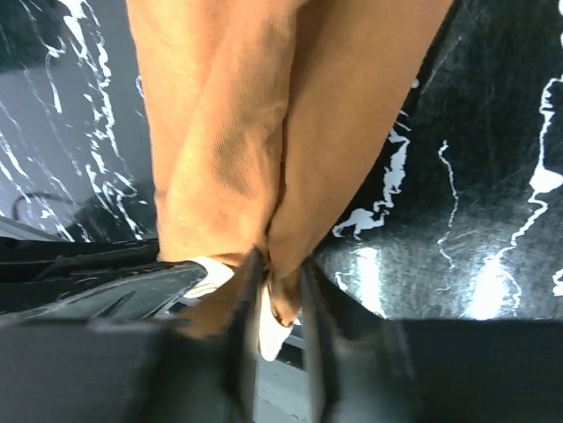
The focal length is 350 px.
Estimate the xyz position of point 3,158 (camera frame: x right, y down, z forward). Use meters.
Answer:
(-0.226, -0.043, 0.283)

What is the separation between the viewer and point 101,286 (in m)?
0.15

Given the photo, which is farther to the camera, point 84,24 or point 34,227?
point 34,227

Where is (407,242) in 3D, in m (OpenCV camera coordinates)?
(0.045, 0.011, 0.124)

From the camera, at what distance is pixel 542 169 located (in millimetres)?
90

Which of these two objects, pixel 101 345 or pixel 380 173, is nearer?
pixel 101 345

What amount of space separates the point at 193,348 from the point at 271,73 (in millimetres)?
76

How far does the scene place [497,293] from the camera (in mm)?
117

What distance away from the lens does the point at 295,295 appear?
0.14m

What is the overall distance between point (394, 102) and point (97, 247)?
0.484ft

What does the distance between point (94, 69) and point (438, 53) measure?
0.15 m

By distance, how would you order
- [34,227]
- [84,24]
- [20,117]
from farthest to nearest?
[34,227] > [20,117] > [84,24]

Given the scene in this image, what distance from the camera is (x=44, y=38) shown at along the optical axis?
0.554ft

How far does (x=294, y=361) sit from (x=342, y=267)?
0.10 metres

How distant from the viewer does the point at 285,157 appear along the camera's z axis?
0.11 meters

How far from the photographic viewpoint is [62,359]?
0.107 ft

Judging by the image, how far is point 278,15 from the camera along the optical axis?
0.09 metres

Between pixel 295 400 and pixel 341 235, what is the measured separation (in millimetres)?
161

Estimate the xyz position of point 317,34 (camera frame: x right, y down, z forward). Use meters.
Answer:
(0.009, -0.047, 0.092)

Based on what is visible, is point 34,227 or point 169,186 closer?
point 169,186

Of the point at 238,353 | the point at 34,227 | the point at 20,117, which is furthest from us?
the point at 34,227

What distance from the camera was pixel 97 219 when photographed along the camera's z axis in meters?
0.25

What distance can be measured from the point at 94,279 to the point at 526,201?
0.544 ft
